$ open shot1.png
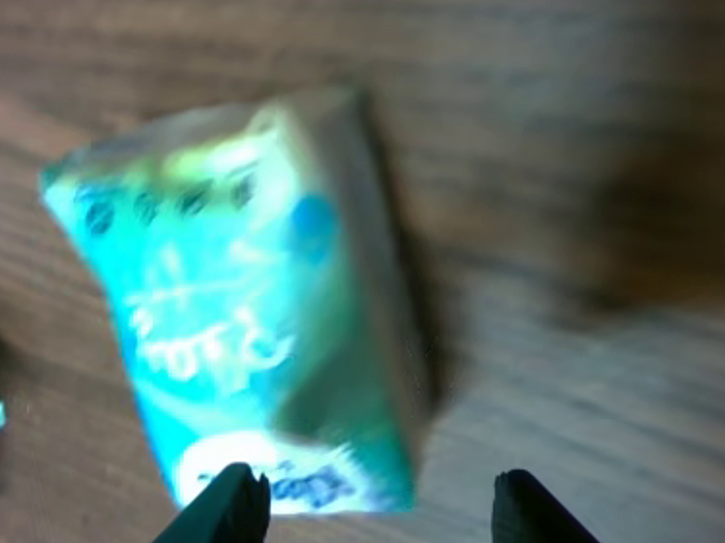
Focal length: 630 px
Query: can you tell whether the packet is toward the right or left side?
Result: Left
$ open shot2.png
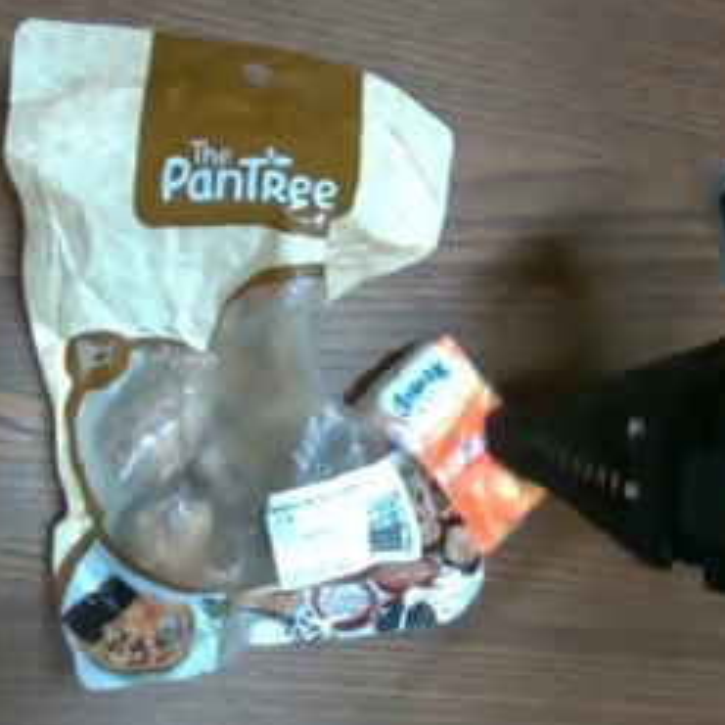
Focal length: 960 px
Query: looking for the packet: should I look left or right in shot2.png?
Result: Left
